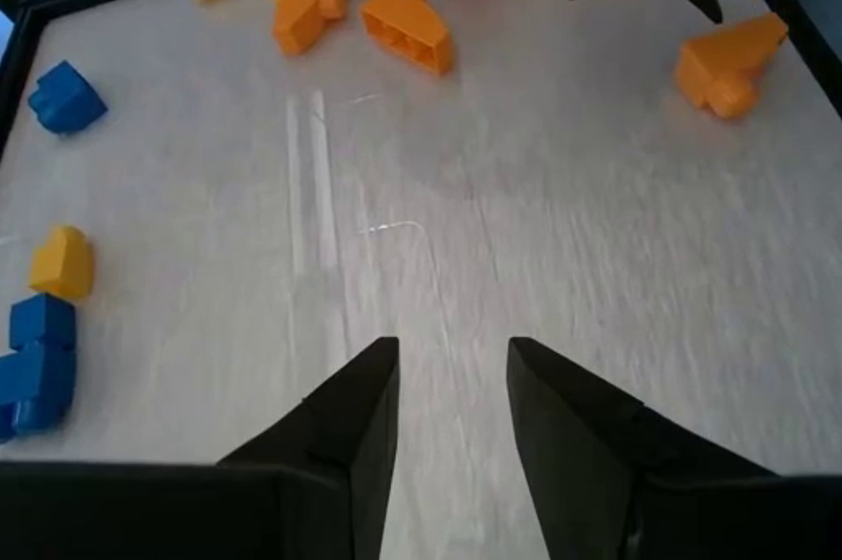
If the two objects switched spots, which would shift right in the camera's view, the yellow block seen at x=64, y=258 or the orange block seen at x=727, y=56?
the yellow block
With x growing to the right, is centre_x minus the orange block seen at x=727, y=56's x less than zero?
yes
